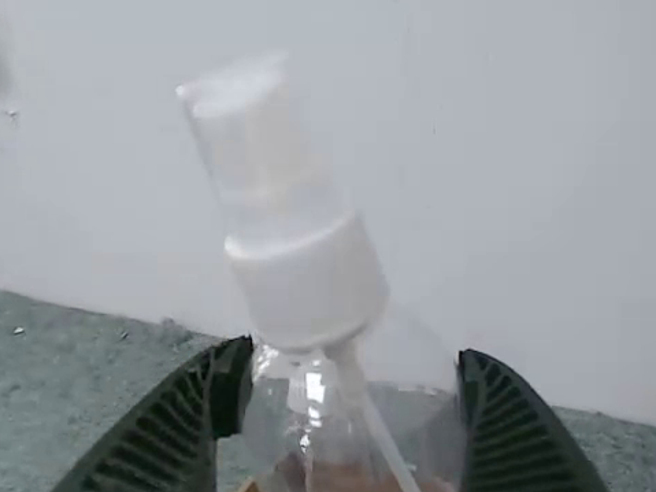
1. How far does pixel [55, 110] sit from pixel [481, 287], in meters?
0.362m
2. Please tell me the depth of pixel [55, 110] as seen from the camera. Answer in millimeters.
503mm
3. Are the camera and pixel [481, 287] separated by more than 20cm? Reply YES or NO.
YES
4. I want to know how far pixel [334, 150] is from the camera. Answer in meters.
0.401m
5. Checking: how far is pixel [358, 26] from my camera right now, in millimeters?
361mm
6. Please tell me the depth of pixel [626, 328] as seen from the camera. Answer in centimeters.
36.1cm
